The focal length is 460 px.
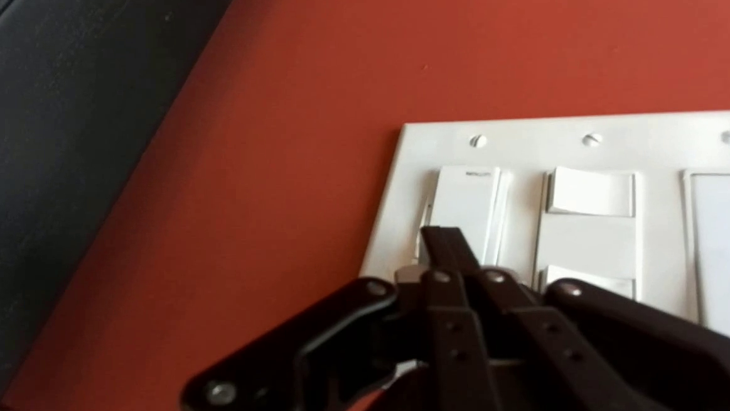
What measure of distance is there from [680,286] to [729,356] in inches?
2.00

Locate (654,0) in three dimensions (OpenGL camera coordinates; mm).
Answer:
(128, 91, -206)

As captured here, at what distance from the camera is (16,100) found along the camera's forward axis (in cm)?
19.1

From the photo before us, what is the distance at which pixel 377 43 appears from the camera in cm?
25.5

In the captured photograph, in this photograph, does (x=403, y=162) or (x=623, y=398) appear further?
(x=403, y=162)

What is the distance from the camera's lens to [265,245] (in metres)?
0.218

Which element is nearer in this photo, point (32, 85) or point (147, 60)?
point (32, 85)

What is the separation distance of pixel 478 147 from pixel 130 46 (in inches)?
7.41

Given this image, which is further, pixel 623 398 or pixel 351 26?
pixel 351 26

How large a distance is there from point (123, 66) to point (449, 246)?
0.198 m

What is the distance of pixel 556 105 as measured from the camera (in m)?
0.196

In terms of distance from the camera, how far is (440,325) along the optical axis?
98 mm

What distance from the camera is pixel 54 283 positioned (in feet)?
0.719

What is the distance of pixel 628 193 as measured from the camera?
6.33 inches

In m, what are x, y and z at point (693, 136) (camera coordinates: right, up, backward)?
(0.116, 0.024, -0.164)

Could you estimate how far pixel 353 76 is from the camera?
0.819 feet

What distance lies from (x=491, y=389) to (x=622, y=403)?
20 millimetres

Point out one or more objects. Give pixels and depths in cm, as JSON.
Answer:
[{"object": "tall narrow rocker", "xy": [464, 198], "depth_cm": 18.0}, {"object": "wide flat rocker", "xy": [729, 242], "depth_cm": 14.3}, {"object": "plate", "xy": [532, 132], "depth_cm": 18.7}]
